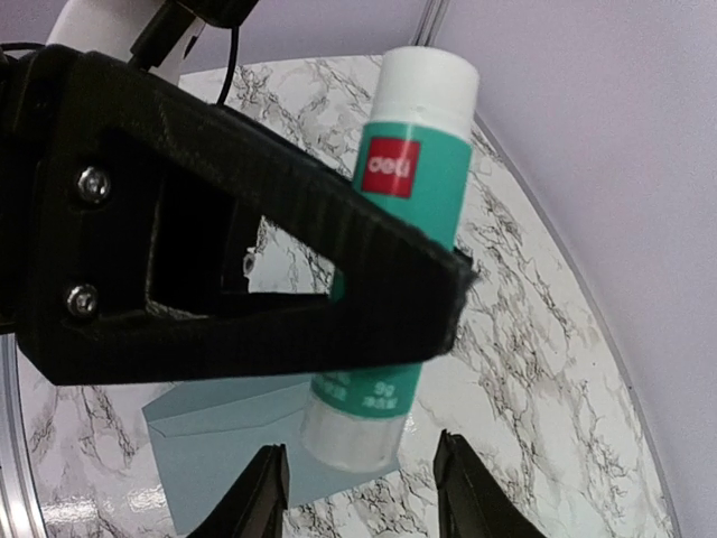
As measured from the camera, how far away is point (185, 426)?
31.4 centimetres

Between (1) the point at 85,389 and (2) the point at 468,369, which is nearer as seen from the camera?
(1) the point at 85,389

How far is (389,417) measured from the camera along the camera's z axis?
0.062 meters

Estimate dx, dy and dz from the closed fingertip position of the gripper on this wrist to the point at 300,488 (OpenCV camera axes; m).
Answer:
(-0.045, 0.150, 0.217)

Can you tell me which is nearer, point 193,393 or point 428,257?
point 428,257

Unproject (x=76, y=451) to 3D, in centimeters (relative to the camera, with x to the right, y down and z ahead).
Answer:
(-26.1, 17.7, 27.7)

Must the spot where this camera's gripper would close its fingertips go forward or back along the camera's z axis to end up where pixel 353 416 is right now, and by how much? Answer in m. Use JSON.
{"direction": "back", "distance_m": 0.032}

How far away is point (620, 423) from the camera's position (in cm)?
39.7

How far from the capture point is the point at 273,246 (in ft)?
1.387

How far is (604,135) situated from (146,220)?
0.552 meters

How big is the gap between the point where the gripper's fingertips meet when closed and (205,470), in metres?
0.278

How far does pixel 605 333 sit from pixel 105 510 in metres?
0.637

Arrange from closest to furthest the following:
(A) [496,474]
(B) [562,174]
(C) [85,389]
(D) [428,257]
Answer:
(D) [428,257]
(C) [85,389]
(A) [496,474]
(B) [562,174]

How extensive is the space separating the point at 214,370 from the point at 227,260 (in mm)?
42

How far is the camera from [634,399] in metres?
0.421

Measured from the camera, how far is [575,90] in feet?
1.457

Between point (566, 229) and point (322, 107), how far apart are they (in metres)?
0.415

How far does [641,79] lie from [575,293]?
0.304 metres

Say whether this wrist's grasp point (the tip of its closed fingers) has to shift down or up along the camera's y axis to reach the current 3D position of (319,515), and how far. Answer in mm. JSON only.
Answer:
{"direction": "down", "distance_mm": 175}

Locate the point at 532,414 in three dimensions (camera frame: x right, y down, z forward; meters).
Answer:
(0.209, 0.168, 0.385)

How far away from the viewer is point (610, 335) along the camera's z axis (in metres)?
0.461

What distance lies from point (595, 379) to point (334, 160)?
45.3 cm

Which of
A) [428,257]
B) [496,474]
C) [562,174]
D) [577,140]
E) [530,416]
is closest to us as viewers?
[428,257]

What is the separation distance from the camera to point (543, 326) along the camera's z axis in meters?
0.442

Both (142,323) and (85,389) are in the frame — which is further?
(85,389)

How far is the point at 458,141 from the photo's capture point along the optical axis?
58 mm

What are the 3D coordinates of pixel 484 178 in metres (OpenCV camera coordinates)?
(0.201, -0.130, 0.543)
